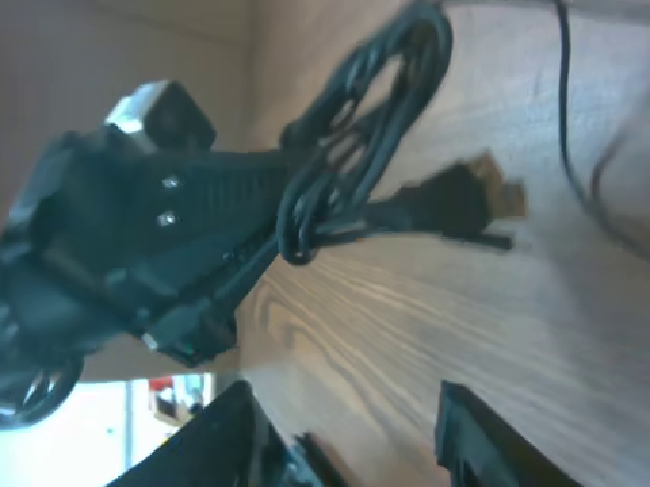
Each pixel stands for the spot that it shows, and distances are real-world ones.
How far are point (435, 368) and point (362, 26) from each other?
13.23 inches

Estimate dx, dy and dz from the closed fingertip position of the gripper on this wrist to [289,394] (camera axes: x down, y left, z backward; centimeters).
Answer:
(18.1, 5.6, -53.8)

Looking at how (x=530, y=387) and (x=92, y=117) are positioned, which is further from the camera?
(x=92, y=117)

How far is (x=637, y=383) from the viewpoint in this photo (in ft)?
0.612

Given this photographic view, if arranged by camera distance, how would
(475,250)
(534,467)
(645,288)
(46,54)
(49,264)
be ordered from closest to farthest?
(534,467) < (49,264) < (645,288) < (475,250) < (46,54)

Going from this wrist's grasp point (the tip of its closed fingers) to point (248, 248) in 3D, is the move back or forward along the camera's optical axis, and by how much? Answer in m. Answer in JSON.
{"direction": "forward", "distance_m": 0.075}

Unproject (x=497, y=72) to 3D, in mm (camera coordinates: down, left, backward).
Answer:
(-107, -108, -267)

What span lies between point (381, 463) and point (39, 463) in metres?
2.484

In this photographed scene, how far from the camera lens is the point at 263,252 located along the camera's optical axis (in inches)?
6.71

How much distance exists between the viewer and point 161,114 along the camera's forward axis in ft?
0.735

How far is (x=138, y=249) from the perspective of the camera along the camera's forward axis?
15.7 centimetres

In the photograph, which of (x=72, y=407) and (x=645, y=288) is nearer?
(x=645, y=288)

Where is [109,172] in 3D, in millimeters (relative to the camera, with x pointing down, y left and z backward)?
(-27, 83, -174)

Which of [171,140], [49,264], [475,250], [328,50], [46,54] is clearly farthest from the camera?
[46,54]

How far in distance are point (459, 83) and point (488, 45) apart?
32mm

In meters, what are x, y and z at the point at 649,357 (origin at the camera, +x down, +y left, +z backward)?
(0.050, -0.142, -0.182)

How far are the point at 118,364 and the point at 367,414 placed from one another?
2.026ft

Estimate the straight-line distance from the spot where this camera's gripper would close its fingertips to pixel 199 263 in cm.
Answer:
9.0

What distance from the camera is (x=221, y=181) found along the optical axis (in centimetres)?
17.7

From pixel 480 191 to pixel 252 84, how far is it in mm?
796

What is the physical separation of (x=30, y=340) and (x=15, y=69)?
2.549ft

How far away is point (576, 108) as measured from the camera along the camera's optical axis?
0.217 metres

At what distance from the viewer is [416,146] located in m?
0.347

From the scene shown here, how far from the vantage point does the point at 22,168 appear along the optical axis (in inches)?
30.61

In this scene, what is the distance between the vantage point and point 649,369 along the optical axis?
0.182m

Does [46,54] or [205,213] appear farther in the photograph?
[46,54]

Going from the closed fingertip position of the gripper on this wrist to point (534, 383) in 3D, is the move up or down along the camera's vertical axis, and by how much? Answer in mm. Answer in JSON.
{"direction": "down", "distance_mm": 44}
